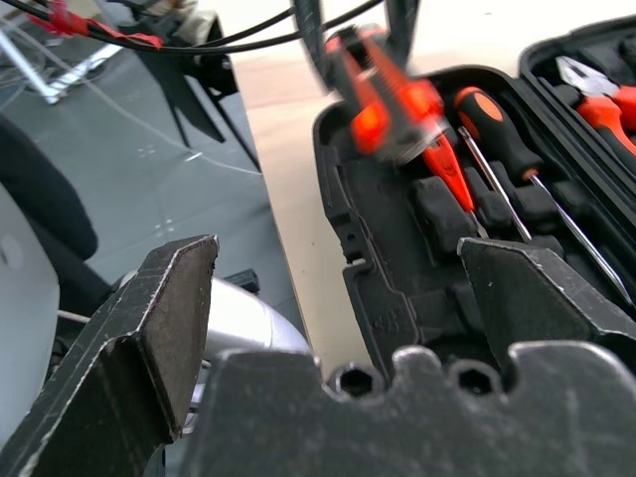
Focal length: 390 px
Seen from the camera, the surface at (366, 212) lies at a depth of 24.8 centimeters.
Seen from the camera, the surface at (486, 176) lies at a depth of 23.1 centimeters.
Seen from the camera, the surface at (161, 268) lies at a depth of 7.1 centimeters.
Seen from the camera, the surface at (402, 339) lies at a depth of 18.2 centimeters.
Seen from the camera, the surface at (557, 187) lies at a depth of 21.4 centimeters.
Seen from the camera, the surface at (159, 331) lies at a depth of 6.3 centimeters.
